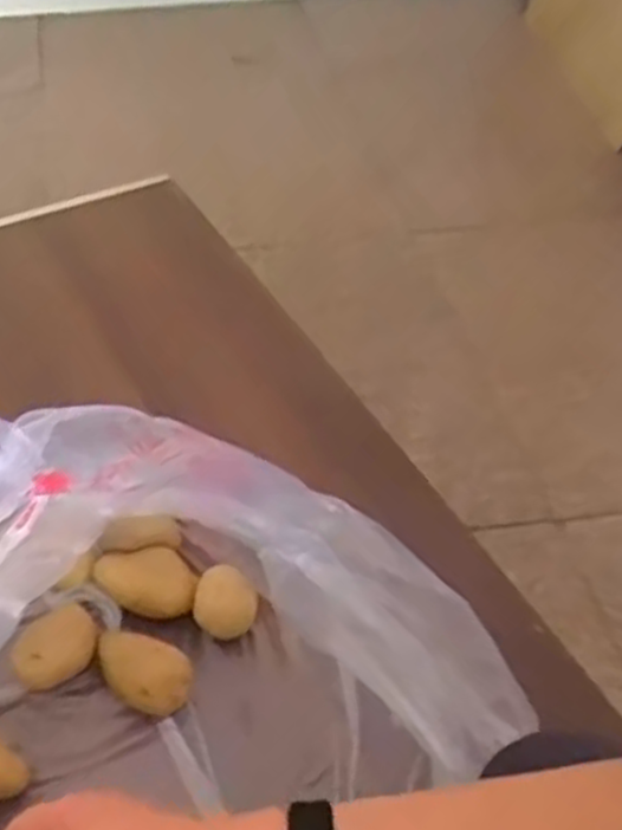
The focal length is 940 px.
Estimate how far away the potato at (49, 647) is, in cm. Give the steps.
Edges: (14, 672), (97, 624)
Physical size ≈ 7.3 cm
Size in pixels = sqrt((97 - 14)^2 + (672 - 624)^2) = 96 px
Distance from the camera = focal length * physical size / size in pixels = 940 * 7.3 / 96 = 71.5 cm
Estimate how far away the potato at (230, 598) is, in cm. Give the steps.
Edges: (225, 564), (225, 641)
Physical size ≈ 6.0 cm
Size in pixels = 641 - 564 = 77 px
Distance from the camera = focal length * physical size / size in pixels = 940 * 6.0 / 77 = 73.2 cm
